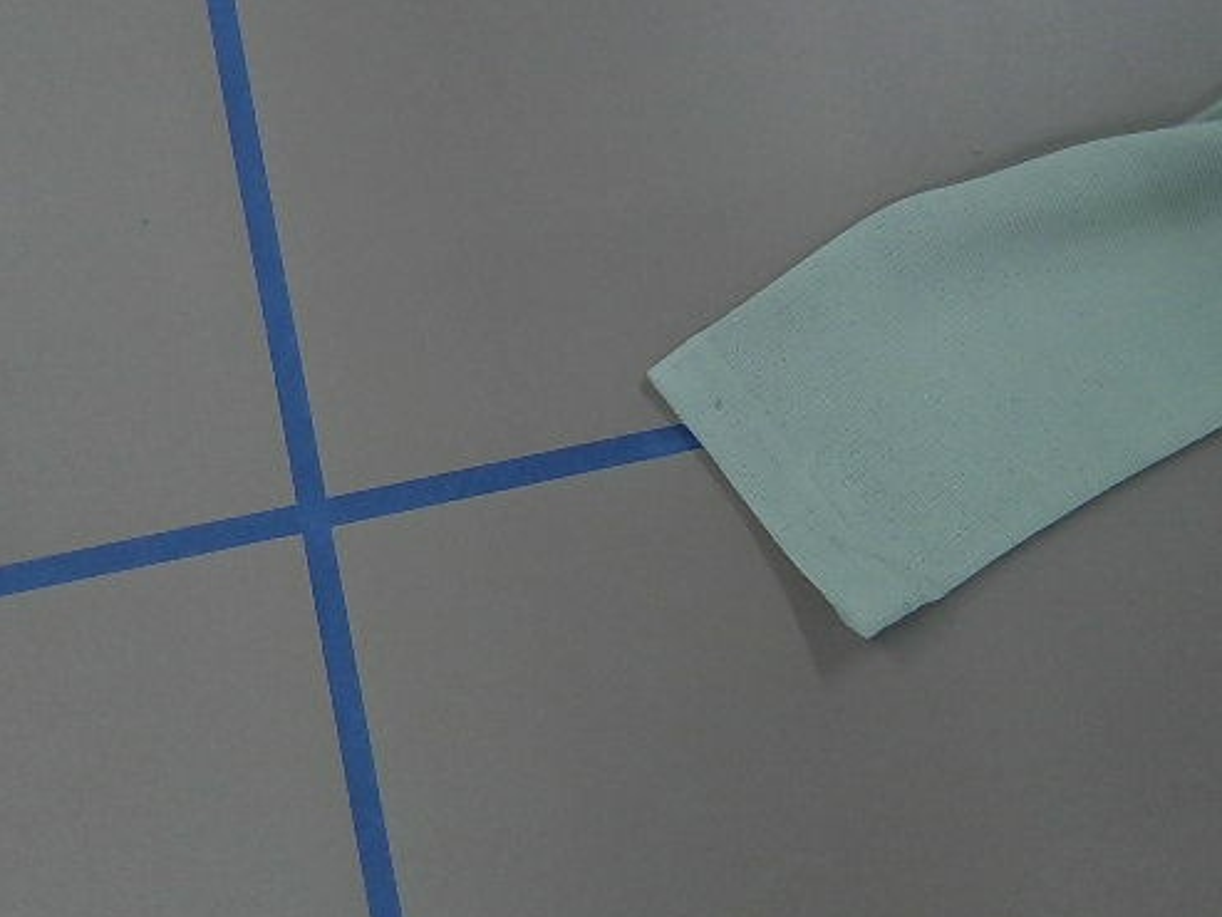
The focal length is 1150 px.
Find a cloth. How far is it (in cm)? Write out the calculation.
Pixel: (1024, 330)
Edge pixels: (1014, 170), (1175, 448)
Apparent span = sqrt((1175 - 1014)^2 + (448 - 170)^2) = 321 px
Real span ≈ 11.4 cm
Depth = focal length * real span / apparent span = 1150 * 11.4 / 321 = 40.8 cm
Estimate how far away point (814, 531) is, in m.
0.396
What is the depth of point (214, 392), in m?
0.399
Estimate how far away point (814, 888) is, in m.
0.383
